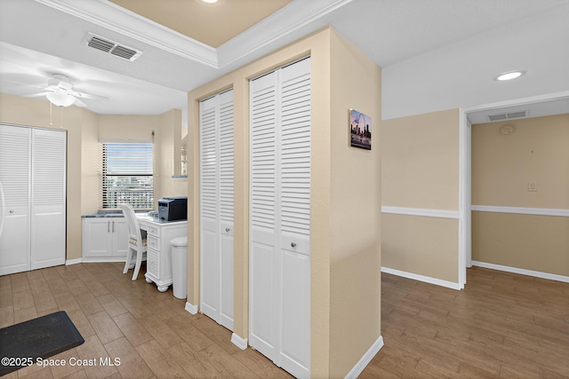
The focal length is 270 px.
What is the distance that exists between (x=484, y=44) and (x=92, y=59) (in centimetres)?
289

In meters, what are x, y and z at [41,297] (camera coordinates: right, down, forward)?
(-2.79, 1.25, 3.07)

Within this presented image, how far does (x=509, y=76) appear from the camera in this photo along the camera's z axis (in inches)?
95.0

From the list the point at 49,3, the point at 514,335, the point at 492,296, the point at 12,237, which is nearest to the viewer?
the point at 49,3

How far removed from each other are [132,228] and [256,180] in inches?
106

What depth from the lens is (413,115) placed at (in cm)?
371

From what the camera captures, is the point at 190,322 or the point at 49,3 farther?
the point at 190,322

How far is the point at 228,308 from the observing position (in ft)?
7.81

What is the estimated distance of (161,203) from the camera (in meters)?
3.64

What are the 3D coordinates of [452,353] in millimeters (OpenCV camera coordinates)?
(1324, 1292, 2096)

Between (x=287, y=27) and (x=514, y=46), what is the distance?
1.63 m

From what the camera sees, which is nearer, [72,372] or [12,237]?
[72,372]

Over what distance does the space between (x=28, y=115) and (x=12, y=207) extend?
135 cm

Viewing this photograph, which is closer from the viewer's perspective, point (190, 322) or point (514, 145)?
point (190, 322)

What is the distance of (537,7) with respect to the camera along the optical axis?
1.44 m

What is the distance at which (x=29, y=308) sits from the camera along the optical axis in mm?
2801

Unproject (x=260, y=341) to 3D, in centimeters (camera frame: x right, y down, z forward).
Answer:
(-18, 117, 206)

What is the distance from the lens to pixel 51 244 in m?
4.16

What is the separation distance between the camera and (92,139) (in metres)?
4.67

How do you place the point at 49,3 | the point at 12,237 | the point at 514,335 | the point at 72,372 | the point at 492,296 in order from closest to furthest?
the point at 49,3 < the point at 72,372 < the point at 514,335 < the point at 492,296 < the point at 12,237

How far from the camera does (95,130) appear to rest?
15.5 feet

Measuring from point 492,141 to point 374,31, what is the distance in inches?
146

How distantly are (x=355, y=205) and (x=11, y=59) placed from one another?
3.68m
